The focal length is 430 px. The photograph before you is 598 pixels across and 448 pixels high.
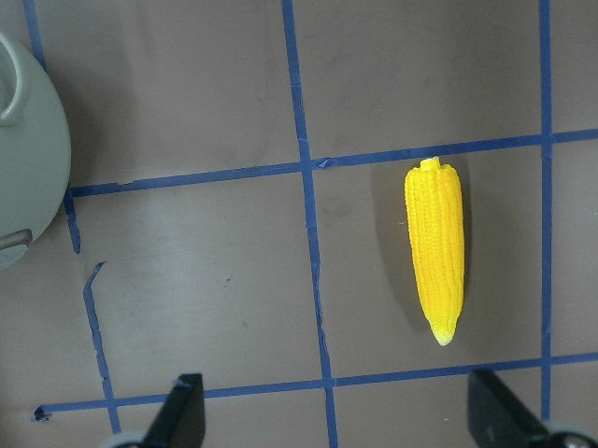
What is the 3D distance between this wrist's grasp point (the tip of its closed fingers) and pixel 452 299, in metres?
0.285

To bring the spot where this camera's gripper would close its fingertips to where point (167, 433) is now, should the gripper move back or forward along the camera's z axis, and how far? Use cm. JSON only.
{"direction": "back", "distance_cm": 5.0}

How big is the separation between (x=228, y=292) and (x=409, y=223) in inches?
7.84

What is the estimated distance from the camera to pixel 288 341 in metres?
0.468

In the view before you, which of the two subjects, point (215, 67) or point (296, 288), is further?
point (296, 288)

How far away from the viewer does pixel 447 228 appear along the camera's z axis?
39.4 centimetres

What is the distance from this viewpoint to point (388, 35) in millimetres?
404

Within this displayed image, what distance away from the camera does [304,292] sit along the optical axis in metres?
0.457

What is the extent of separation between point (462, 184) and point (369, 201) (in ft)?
0.308

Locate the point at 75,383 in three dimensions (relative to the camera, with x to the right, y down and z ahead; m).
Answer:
(-0.251, 0.176, 0.481)

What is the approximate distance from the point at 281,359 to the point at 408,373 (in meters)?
0.140

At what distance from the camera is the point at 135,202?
1.441 feet

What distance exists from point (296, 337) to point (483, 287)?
0.668 ft

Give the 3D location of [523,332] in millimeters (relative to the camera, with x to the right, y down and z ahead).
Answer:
(239, 115, 463)

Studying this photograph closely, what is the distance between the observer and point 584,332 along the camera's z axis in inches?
18.21

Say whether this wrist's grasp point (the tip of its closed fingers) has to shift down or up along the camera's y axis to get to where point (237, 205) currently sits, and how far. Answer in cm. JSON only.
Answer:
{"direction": "up", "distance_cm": 7.8}

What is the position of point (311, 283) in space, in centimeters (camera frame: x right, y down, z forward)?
(1.2, 6.1, 45.4)

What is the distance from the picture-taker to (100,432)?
1.618 feet

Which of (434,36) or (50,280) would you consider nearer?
(434,36)

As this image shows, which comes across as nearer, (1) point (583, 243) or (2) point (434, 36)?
(2) point (434, 36)

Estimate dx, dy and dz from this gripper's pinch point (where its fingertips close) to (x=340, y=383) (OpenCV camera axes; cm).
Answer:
(3.2, 11.6, 31.7)

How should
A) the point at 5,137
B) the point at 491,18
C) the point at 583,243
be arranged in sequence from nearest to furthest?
the point at 5,137
the point at 491,18
the point at 583,243

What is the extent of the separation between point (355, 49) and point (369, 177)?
122mm

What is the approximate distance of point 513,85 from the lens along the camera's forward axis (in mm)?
412

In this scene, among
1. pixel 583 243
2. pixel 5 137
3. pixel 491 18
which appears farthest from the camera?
pixel 583 243

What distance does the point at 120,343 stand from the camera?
0.471 m

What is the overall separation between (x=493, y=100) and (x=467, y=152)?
5.4 cm
